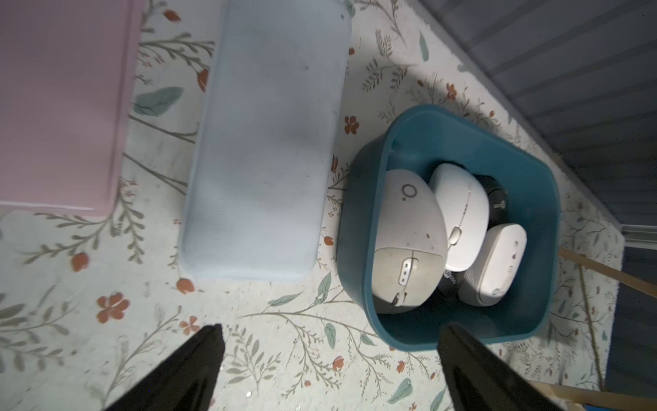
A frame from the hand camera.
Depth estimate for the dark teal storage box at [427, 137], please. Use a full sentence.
From the lens, the dark teal storage box is about 20.2 cm away.

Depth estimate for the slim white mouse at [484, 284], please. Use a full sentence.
From the lens, the slim white mouse at [484, 284] is about 24.4 cm away.

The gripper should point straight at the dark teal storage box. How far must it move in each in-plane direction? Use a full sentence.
The end effector points straight at the dark teal storage box after shifting 8.7 cm right and 4.6 cm up.

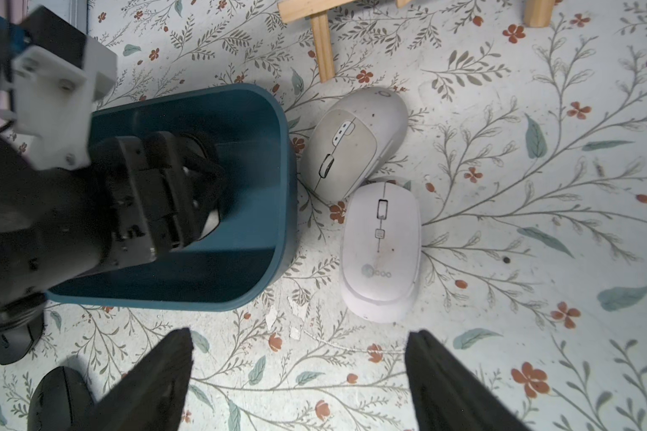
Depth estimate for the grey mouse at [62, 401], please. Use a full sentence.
From the lens, the grey mouse at [62, 401] is about 26.1 cm away.

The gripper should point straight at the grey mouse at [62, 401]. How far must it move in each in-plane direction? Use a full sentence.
The end effector points straight at the grey mouse at [62, 401] after shifting 22.1 cm left and 19.7 cm down.

